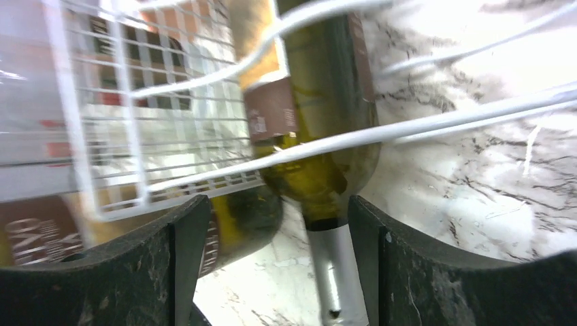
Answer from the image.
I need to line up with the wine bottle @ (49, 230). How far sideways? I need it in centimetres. 10 centimeters to the left.
